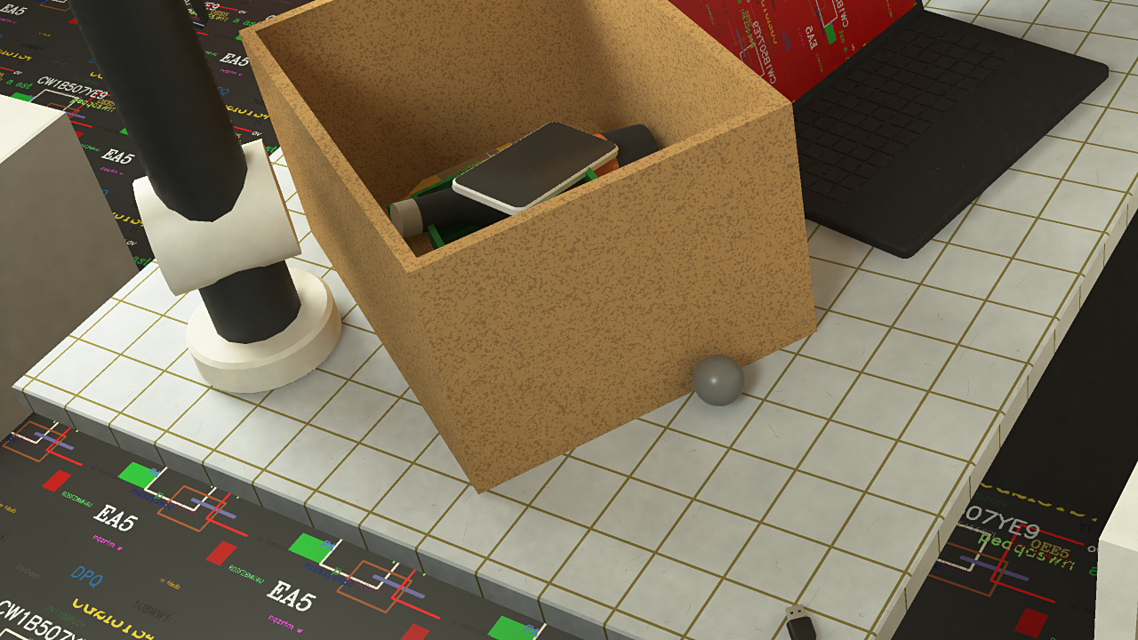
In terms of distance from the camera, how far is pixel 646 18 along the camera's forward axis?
51.89 inches

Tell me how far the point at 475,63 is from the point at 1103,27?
0.593m

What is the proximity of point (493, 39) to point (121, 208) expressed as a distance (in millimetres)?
1732

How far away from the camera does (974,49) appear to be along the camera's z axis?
5.013ft

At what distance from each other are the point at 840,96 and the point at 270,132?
1833mm

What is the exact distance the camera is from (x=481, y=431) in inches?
47.16

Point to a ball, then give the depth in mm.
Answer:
(718,380), 1229 mm

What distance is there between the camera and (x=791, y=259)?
4.073 ft

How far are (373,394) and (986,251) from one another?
51.4 cm

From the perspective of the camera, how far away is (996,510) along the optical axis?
212.9 cm

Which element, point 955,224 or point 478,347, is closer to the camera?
point 478,347

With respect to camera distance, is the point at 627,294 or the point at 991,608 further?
the point at 991,608

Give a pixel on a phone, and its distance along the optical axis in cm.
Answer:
(534, 168), 132.2 cm

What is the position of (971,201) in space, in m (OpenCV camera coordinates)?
(0.339, -0.100, 1.379)

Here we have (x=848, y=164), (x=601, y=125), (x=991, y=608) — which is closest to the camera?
(x=848, y=164)

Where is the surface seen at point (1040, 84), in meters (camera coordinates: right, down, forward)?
(0.425, -0.212, 1.471)

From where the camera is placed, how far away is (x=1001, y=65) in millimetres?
1503

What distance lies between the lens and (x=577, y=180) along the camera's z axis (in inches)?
52.06

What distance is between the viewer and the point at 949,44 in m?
1.544
